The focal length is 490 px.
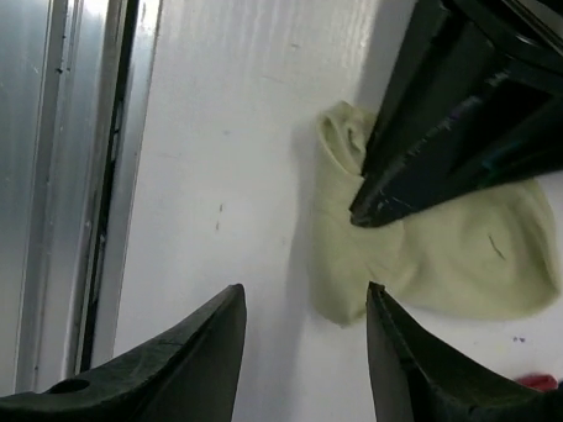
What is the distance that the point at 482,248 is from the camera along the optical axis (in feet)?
0.660

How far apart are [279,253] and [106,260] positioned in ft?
0.226

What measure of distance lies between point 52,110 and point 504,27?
153 mm

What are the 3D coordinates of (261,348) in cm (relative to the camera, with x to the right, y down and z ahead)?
(-0.9, 6.0, 20.9)

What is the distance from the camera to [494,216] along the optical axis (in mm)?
197

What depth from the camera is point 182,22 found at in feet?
0.601

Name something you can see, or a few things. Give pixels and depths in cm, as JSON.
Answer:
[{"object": "pale olive-green sock", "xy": [472, 257], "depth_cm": 20.1}]

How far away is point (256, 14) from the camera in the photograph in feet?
0.606

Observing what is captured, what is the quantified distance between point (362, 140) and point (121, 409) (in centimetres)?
13.7

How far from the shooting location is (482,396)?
0.065 metres

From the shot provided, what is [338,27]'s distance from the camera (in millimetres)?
187

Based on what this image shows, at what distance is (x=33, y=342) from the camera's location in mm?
199

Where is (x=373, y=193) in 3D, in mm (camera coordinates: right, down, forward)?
(32, -6, 169)

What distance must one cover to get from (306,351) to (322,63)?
4.73 inches

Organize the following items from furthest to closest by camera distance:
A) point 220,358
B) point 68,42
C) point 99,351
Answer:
point 99,351
point 68,42
point 220,358

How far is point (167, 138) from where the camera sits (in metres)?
0.190

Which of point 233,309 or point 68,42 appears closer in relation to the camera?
point 233,309

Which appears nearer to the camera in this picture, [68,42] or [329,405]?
[68,42]
